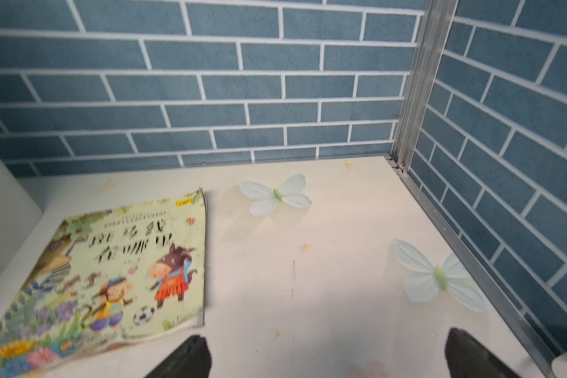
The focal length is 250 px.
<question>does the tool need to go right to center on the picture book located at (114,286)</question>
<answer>no</answer>
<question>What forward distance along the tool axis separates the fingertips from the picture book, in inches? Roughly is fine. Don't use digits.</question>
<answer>five inches</answer>
